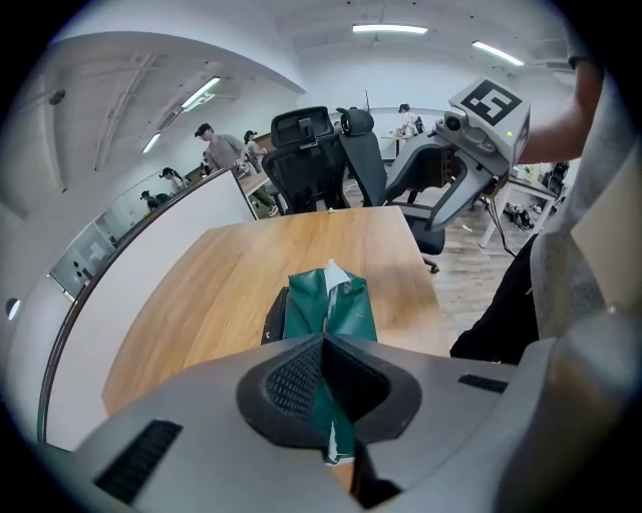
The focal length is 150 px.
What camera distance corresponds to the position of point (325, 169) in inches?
33.19

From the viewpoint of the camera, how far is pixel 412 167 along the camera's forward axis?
0.164 meters

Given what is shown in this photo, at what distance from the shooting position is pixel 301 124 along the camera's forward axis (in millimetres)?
581

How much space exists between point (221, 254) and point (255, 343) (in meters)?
0.414

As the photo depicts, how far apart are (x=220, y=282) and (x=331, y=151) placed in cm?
83.9

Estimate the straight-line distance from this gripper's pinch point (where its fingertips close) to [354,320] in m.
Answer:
0.027

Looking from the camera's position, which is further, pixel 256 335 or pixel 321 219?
pixel 321 219

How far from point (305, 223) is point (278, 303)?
38.4 cm

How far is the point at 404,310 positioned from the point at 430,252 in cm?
71.3

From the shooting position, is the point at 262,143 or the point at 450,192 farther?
the point at 262,143

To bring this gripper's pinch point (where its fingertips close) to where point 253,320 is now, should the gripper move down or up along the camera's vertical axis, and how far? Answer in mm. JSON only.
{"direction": "down", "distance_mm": 89}

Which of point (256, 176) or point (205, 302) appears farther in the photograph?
point (256, 176)

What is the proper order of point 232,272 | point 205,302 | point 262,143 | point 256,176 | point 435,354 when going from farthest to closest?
point 262,143 → point 256,176 → point 232,272 → point 205,302 → point 435,354

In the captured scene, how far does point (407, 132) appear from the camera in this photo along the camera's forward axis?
258.9 centimetres

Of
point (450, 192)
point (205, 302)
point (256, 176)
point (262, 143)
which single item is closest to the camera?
point (450, 192)

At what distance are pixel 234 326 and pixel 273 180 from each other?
81.2 cm

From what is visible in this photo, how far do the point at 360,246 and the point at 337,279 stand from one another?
27.9cm

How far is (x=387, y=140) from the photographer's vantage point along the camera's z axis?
3057mm

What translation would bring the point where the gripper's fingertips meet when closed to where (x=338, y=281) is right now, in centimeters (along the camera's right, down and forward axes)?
(0.8, -3.0, 3.0)

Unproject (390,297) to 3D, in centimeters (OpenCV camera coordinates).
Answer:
(13.9, 8.2, 28.0)

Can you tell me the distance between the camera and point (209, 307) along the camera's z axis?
1.162ft

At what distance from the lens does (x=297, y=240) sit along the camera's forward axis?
483 mm

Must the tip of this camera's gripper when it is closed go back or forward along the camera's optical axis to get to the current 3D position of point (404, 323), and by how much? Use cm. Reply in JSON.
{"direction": "forward", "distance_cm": 12.6}

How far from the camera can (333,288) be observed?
0.136 m

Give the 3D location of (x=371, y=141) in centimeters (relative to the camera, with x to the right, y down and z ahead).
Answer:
(33.2, -75.6, 82.7)

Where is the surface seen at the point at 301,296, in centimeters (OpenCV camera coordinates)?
(-1.9, 3.8, 14.1)

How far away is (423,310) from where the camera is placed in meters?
0.243
